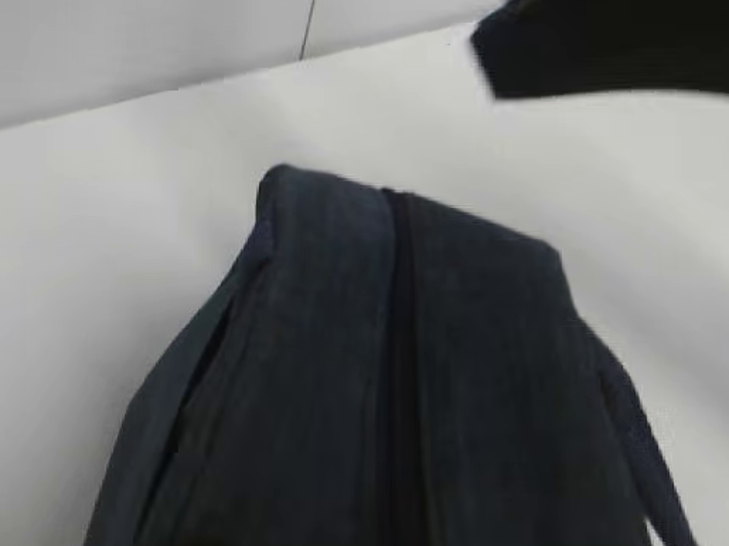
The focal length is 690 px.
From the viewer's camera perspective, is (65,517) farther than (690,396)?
No

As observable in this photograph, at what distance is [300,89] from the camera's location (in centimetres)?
48.1

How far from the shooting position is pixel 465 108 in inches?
20.20

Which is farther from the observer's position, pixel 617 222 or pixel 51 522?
pixel 617 222

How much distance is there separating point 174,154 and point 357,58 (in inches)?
6.57

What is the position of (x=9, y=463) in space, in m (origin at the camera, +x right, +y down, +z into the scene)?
(-0.158, 0.084, 0.317)

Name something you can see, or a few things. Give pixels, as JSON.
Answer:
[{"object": "bag", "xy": [388, 405]}]

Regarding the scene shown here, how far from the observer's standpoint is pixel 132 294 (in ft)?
1.224

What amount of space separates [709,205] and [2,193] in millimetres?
475

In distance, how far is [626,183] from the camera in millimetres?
509

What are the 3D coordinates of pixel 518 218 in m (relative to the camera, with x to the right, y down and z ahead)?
(0.106, -0.037, 0.474)

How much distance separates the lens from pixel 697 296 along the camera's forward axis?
0.473 m

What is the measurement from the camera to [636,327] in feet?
1.478

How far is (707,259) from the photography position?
0.491m

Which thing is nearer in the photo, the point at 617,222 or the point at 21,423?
the point at 21,423

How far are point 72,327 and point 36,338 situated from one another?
0.017m

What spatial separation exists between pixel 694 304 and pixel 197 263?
324 millimetres

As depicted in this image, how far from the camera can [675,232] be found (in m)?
0.497
